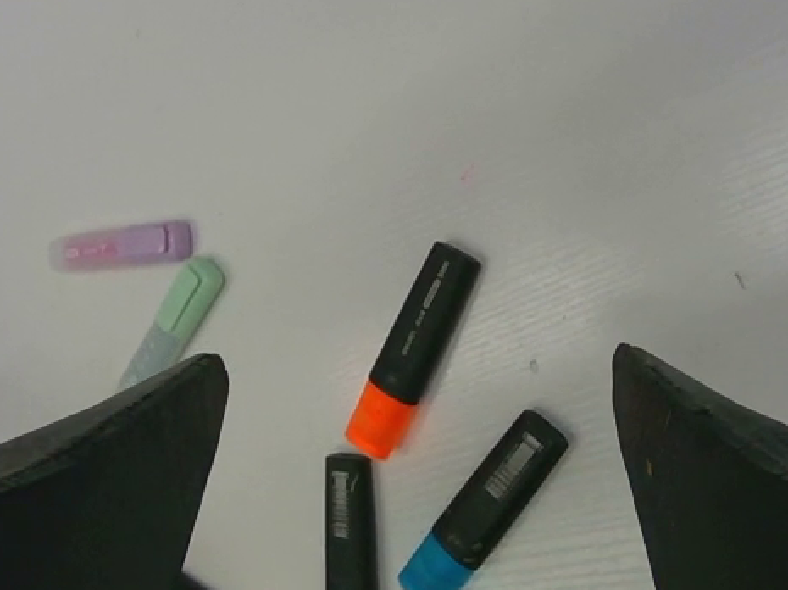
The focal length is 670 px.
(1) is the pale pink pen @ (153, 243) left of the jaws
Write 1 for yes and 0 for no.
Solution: 1
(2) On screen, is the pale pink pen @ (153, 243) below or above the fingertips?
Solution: above
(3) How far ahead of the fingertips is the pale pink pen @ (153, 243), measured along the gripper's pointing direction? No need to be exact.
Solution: roughly 7 inches
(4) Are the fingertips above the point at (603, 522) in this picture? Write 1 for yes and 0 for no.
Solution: 1
